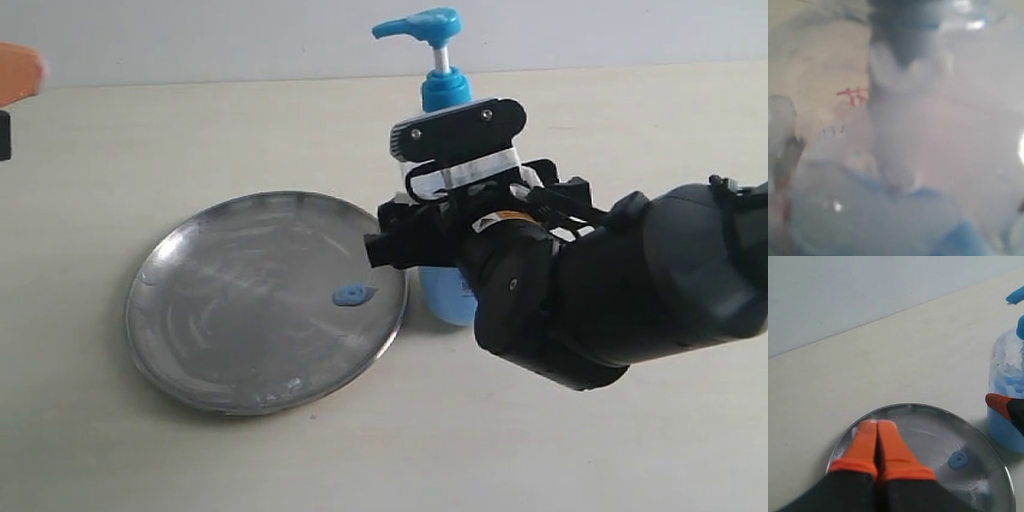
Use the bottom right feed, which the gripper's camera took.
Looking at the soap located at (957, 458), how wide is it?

approx. 0.030 m

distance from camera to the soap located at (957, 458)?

approx. 0.398 m

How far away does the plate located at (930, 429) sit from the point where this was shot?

approx. 0.436 m

